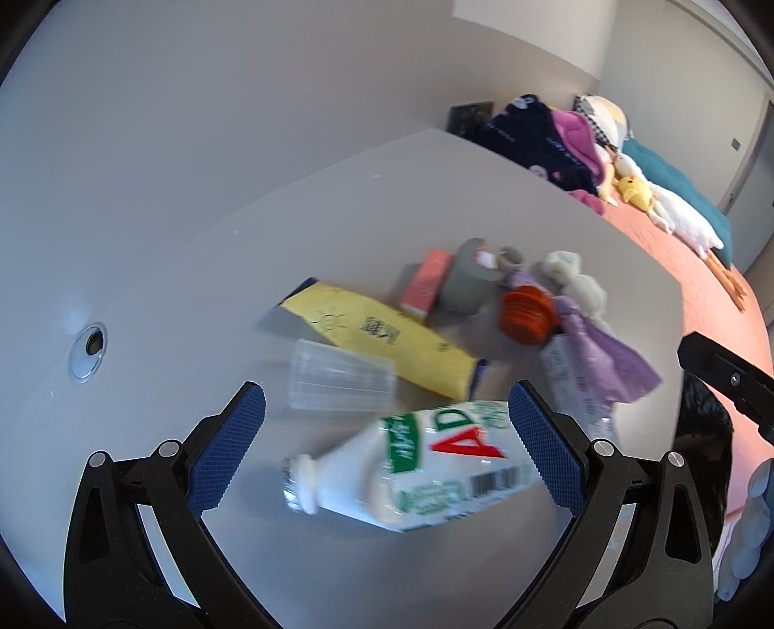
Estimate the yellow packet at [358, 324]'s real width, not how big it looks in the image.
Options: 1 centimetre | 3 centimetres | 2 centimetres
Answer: 3 centimetres
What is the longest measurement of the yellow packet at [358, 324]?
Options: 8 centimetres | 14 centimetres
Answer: 14 centimetres
